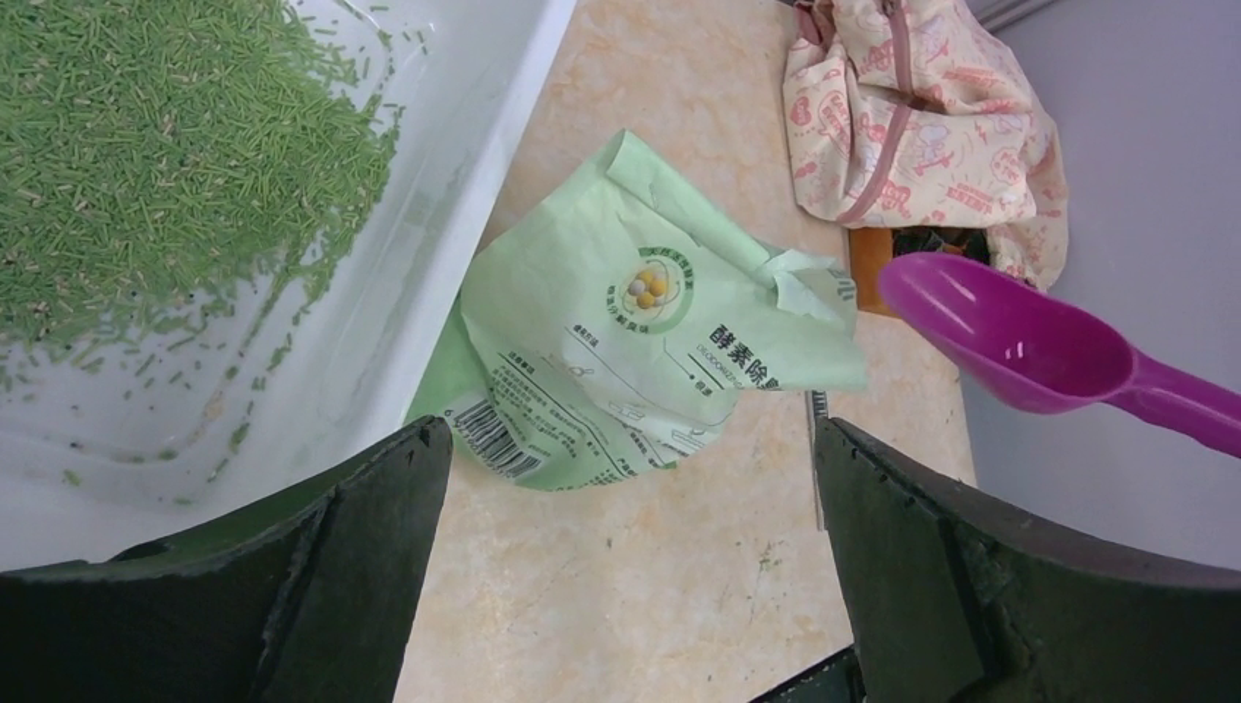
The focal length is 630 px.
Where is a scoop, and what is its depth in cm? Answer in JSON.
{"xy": [1048, 358], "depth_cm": 31.0}
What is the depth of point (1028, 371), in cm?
31.1
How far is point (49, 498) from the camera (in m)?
0.298
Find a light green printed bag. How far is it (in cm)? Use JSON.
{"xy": [631, 314], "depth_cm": 32.9}
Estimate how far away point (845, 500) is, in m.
0.127
